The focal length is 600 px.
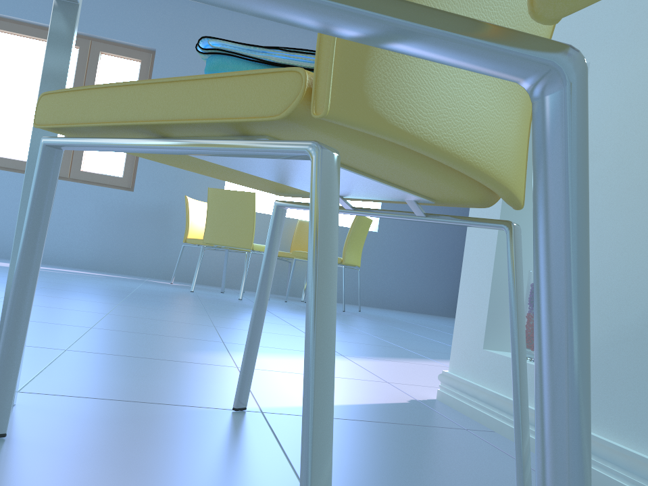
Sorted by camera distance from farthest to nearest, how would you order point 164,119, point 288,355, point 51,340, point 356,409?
point 288,355, point 51,340, point 356,409, point 164,119

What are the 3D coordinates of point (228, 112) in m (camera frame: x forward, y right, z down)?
(0.46, -0.07, -0.10)

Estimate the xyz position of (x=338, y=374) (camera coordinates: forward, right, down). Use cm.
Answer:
(140, 3, 31)

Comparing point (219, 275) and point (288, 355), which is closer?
point (288, 355)

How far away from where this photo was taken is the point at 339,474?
69 centimetres

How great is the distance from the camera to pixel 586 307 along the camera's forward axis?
205mm

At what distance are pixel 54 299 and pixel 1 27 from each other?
12.5ft

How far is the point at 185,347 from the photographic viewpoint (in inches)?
59.0

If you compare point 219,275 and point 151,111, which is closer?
point 151,111

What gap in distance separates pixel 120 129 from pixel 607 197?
67 centimetres

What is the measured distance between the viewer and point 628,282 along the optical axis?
0.80m

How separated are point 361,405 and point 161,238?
4384mm

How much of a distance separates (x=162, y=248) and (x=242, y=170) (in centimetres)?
470

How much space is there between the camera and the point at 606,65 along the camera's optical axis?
915 mm

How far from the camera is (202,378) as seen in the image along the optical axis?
1.13 metres

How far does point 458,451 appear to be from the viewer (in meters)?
0.87

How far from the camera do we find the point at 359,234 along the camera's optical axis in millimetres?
4336

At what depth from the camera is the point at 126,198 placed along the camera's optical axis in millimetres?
5146

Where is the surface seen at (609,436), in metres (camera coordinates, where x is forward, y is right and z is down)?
(0.79, 0.38, 0.26)

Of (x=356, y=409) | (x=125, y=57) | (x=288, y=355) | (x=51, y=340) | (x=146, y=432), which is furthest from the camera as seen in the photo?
(x=125, y=57)

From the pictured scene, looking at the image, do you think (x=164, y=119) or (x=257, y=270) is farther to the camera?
(x=257, y=270)

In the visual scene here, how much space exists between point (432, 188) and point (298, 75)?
245mm

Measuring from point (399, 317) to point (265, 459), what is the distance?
3869mm
